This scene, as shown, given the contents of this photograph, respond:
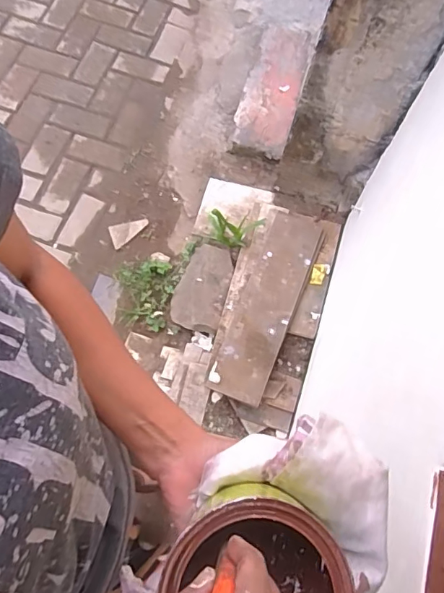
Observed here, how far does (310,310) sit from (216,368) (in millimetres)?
343

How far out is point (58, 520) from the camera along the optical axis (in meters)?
0.248

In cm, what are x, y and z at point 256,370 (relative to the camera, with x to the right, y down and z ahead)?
(10.1, 20.7, 133.1)

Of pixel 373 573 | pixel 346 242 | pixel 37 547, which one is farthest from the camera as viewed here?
pixel 346 242

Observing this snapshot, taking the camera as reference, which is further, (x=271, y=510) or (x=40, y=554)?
(x=271, y=510)

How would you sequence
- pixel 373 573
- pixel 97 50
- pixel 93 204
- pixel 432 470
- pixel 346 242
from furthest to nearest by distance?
1. pixel 97 50
2. pixel 93 204
3. pixel 346 242
4. pixel 432 470
5. pixel 373 573

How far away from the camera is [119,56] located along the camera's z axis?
1.906 meters

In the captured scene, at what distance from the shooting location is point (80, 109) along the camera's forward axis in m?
1.797

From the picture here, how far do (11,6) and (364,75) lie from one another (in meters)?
1.570

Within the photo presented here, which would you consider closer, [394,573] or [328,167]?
[394,573]

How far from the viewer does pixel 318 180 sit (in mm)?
1493

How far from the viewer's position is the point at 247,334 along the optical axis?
1.370 metres

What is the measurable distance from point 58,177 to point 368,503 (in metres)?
1.598

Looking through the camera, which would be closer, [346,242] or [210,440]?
[210,440]

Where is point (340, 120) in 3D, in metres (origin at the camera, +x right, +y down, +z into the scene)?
(0.315, -0.462, 1.239)

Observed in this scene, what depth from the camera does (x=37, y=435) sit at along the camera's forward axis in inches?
9.08

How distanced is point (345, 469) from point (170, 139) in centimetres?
160.5

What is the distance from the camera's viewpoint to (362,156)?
132.5cm

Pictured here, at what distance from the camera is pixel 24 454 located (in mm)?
225

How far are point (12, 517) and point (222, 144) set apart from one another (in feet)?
5.348

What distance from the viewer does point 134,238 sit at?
5.326ft

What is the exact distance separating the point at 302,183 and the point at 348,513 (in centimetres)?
133.0

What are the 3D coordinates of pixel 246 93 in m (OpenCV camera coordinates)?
(0.095, -0.740, 1.744)
